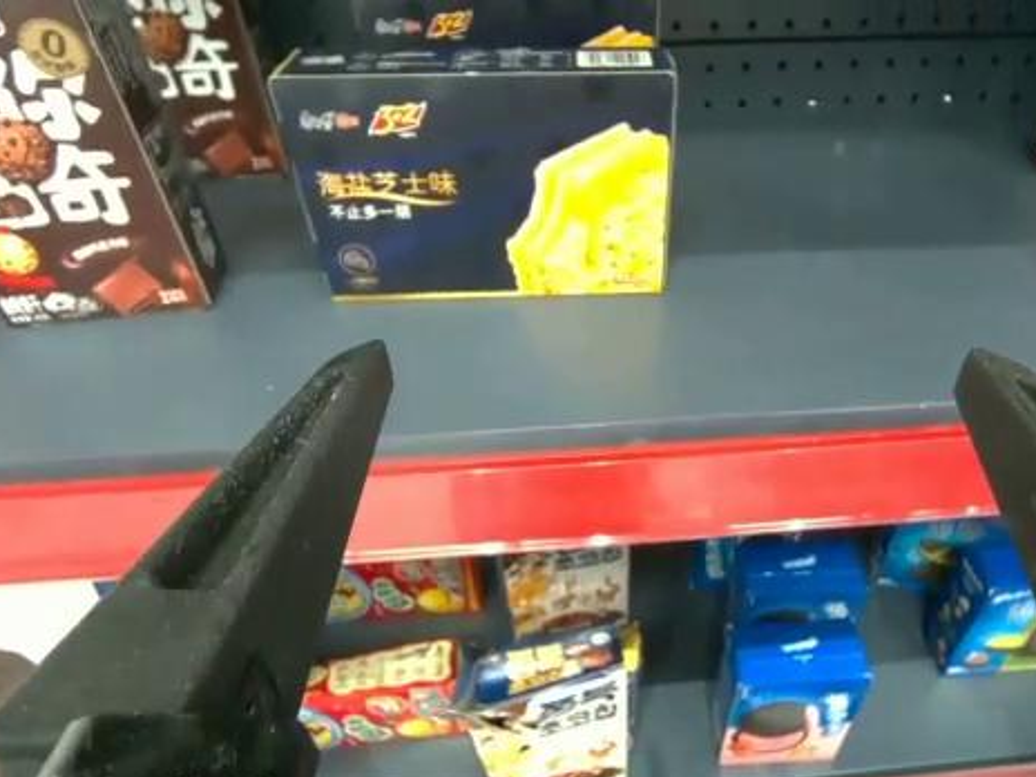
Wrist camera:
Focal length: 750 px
Q: What gripper opening do I need for the blue box at pixel (496, 173) (inches)?
A: 4.0 inches.
Q: How long would the blue box at pixel (496, 173) be if I held it up to a ruler (inches)?
A: 6.1 inches.
Q: How far is the blue box at pixel (496, 173) from where the picture was taken (inches)?
A: 12.1 inches.
